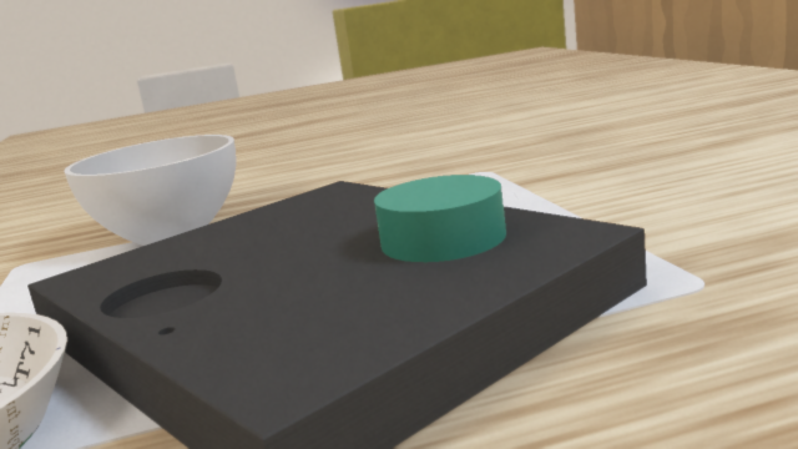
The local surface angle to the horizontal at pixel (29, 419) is 60 deg.
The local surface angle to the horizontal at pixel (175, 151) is 83 deg.
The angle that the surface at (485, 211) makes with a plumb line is 0 deg.
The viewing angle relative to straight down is 73 deg.
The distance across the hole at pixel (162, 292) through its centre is 4.1 cm.
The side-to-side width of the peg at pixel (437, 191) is 4.6 cm.
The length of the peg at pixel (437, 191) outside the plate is 1.8 cm.
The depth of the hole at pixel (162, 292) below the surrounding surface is 0.6 cm.
